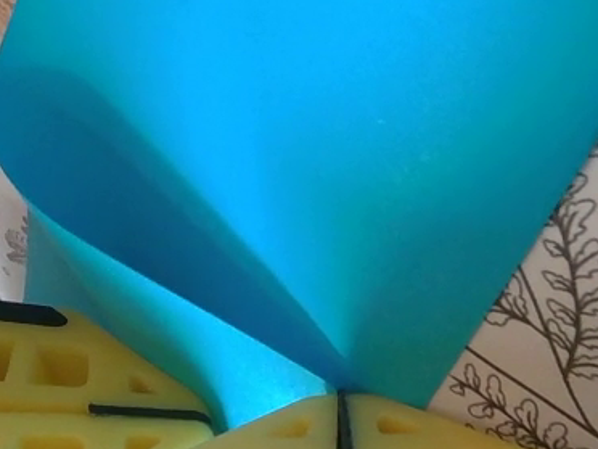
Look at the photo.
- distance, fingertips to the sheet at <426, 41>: 58 mm
